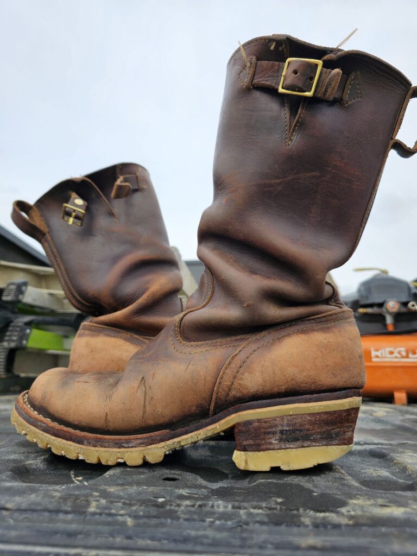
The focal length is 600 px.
What distance is the brown leather engineer boot @ (108, 260) from the camera at? (Unit: cm) Round it. Leave out the unit.
77
For a 2 cm opening, is the brass buckle @ (314, 83) narrow enough? True or false?
false
Tell me the width of the creased leather boot shaft @ (290, 182) in the real world. (Unit: cm) Round it. Leave out the unit.
14
how long is the tan rubber outsole @ (205, 433) actually, not in the image
(Unit: cm) Round it. Leave out the unit.
27
In the real world, how long is the creased leather boot shaft @ (290, 182)? (Unit: cm) Round it. Leave out the unit.
26
